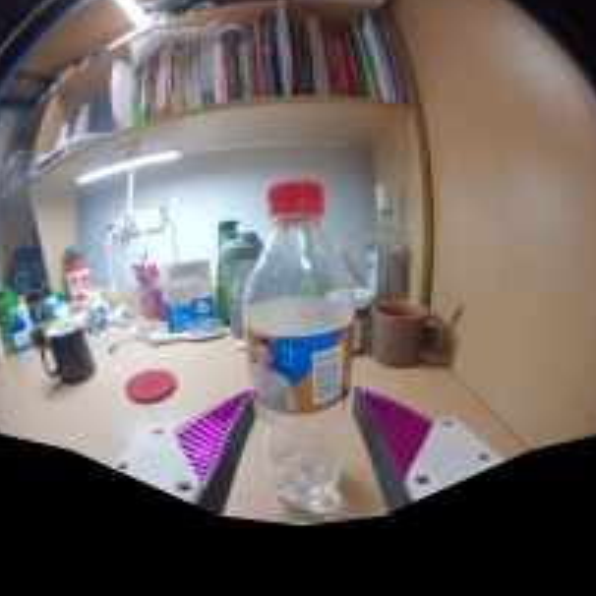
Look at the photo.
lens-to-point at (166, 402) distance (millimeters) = 318
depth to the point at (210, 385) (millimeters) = 375
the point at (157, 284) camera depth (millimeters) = 588
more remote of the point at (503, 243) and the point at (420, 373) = point at (420, 373)
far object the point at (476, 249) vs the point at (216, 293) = point at (216, 293)
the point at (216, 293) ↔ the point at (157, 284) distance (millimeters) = 160
